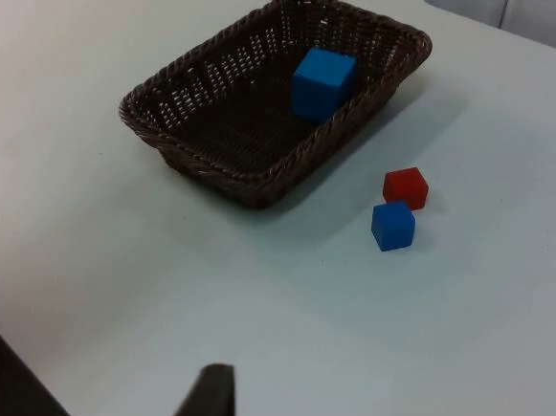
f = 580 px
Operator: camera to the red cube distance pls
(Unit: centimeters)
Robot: 52.7 centimetres
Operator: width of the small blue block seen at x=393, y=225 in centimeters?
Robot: 3.9 centimetres
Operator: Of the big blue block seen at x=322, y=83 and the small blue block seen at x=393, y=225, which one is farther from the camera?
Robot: the big blue block
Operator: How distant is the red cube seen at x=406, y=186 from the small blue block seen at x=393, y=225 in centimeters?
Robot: 5.3 centimetres
